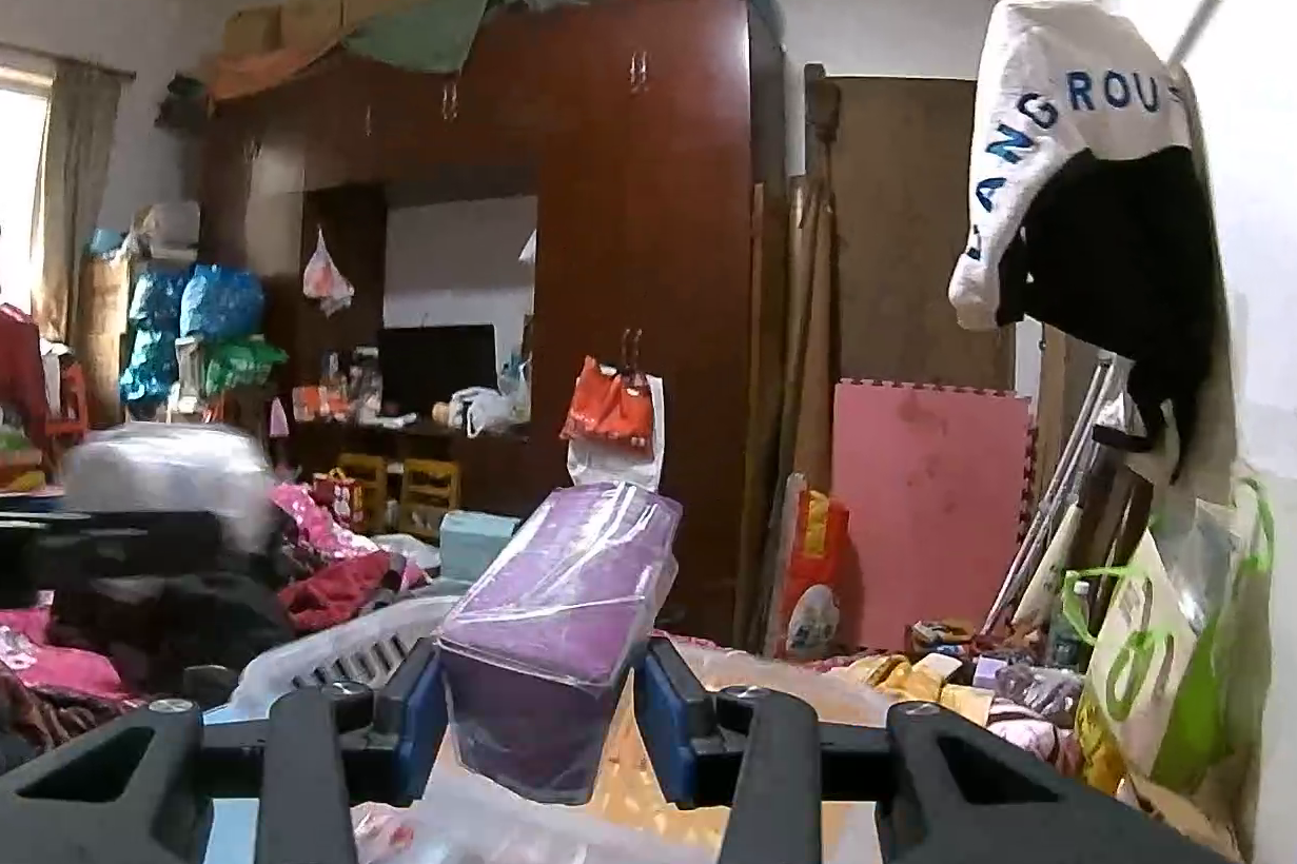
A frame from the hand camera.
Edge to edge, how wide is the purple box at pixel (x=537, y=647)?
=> Approximately 3cm.
